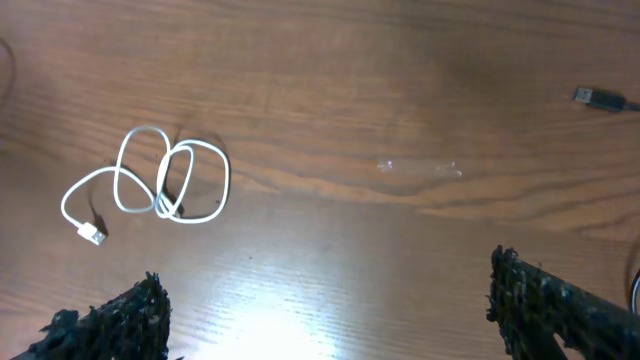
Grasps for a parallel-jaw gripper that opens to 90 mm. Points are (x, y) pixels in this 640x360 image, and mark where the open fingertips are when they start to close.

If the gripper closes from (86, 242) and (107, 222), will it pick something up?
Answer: Yes

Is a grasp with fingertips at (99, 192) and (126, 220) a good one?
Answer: No

